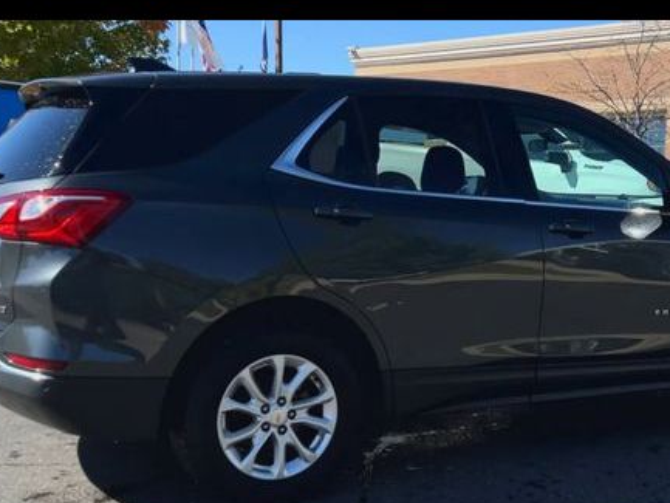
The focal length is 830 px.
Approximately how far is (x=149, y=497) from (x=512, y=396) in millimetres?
1770

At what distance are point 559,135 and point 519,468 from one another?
5.68ft

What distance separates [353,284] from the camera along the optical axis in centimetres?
361

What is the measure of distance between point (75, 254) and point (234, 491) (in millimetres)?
1183

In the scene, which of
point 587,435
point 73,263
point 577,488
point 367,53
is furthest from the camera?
point 367,53

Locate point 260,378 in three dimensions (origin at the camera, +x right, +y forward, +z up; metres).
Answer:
(-0.32, 3.58, -0.55)

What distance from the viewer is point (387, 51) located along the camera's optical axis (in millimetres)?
40721

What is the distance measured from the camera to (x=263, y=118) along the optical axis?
367cm

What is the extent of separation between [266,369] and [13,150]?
1.44 meters

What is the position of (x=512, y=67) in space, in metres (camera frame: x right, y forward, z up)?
(7.92, 37.03, 8.19)

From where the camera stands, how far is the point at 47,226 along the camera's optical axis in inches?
129

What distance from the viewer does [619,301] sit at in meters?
4.17

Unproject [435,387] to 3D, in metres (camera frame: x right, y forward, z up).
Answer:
(0.47, 3.83, -0.63)

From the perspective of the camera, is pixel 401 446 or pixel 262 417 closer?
pixel 262 417

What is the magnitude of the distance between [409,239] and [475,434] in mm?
1530

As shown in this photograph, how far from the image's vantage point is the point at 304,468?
11.9 ft

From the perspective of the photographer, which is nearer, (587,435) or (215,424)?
(215,424)

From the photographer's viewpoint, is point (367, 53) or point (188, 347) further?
point (367, 53)

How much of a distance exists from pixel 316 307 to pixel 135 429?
2.95 ft

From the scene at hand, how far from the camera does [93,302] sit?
129 inches

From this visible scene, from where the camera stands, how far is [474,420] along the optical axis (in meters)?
4.92

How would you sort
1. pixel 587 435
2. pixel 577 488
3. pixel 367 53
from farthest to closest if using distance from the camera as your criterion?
pixel 367 53 → pixel 587 435 → pixel 577 488

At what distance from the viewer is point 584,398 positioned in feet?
13.6
